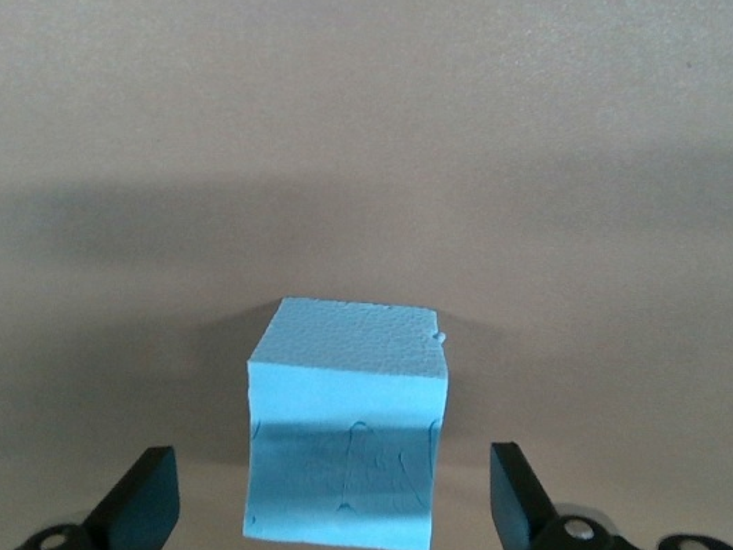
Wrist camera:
Query: How much distance separates the camera from the blue block at x=345, y=404 in cm? A rough figure will do.
Result: 15 cm
Query: How much distance separates the camera from point x=509, y=171 in cm? A rough figure will do.
Result: 19 cm
Query: How much distance separates the camera from point x=236, y=19 in cm? A rough figure will do.
Result: 18 cm
Query: How much distance separates the camera from point x=706, y=254 in cm? A rough figure will do.
Result: 19 cm
Query: How much distance separates the camera from point x=196, y=342 in cm? A rough figure will do.
Result: 21 cm
Query: How much distance separates the camera from point x=656, y=53 in cm? A rough figure will do.
Result: 17 cm
Query: From where this photo was taken, how far away is point x=573, y=357 in cm? A rough figure will do.
Result: 21 cm
